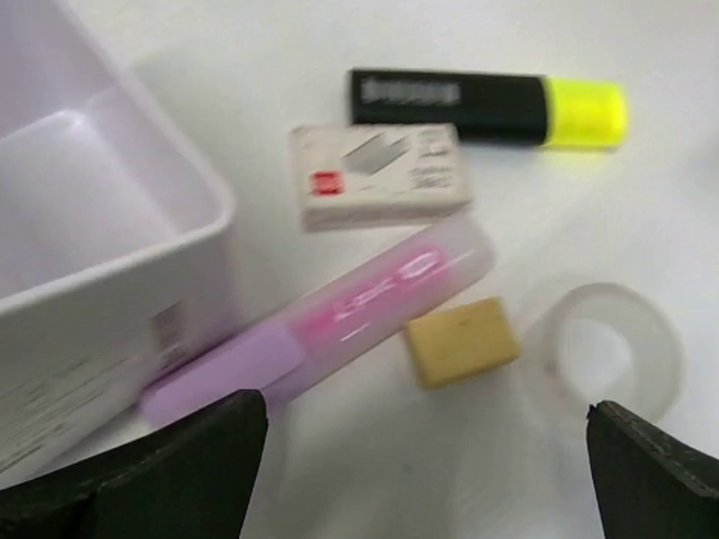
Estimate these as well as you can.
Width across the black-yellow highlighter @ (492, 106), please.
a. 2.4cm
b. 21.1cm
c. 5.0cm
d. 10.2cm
a.
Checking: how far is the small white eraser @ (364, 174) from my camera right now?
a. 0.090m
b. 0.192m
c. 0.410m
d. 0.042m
b.
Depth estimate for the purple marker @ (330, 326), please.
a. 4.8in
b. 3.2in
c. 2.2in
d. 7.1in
d.
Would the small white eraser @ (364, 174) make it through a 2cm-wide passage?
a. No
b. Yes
a.
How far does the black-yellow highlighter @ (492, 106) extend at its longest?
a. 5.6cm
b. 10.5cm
b.
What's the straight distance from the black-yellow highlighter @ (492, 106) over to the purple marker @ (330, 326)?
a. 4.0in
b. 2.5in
a.
